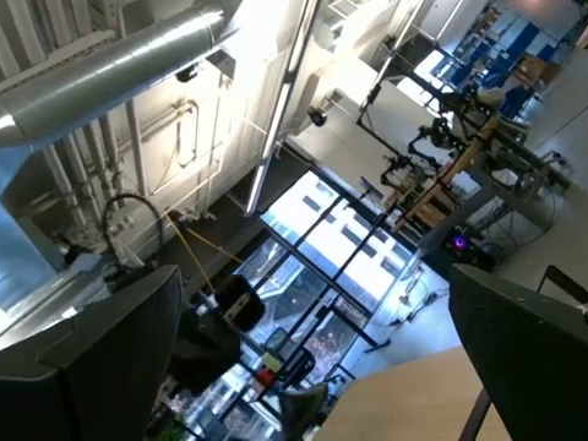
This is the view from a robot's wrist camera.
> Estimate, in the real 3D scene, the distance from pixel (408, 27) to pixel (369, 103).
3.7 ft
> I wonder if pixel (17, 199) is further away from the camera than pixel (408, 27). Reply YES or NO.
NO
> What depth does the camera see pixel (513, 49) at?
15.6 ft
